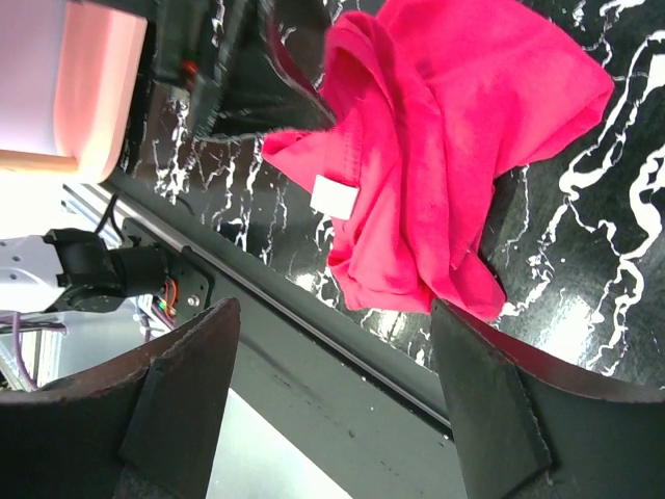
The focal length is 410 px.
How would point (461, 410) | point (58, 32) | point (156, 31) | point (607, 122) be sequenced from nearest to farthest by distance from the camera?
point (461, 410)
point (607, 122)
point (156, 31)
point (58, 32)

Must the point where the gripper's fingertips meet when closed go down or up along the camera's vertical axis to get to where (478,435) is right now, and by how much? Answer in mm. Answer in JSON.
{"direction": "down", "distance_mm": 25}

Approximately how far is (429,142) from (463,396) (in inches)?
7.87

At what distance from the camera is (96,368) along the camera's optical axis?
0.281 feet

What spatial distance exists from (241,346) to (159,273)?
0.146 meters

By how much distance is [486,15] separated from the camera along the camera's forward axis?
0.276 m

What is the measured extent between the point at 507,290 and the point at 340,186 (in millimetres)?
145

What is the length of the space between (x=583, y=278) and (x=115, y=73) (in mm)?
568

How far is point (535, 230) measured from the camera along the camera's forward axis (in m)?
0.285

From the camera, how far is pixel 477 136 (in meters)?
0.265

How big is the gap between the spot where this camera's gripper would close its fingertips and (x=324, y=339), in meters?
0.264

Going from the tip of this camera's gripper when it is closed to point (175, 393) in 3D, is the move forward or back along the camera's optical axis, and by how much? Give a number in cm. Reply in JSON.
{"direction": "back", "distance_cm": 5.7}

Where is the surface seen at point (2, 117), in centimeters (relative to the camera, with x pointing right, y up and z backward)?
(-47.1, 19.2, -56.8)

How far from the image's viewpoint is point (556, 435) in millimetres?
64

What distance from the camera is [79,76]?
569mm

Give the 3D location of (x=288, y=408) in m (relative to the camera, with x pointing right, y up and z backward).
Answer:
(-0.051, -0.163, -0.429)

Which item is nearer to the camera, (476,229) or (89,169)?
(476,229)

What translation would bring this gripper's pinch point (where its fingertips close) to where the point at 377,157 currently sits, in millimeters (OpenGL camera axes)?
(29, 83, -120)

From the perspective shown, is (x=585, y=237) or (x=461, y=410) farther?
(x=585, y=237)

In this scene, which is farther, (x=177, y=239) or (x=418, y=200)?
(x=177, y=239)

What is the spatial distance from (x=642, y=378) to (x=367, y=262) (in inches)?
7.56

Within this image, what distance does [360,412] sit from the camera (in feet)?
1.246

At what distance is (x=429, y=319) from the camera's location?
1.102 ft

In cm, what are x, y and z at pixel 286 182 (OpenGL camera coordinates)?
(-5.1, 7.2, -41.0)

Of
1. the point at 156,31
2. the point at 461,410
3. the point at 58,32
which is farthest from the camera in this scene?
the point at 58,32

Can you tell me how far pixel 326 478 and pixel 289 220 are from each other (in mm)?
263

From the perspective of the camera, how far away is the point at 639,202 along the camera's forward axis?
250 mm
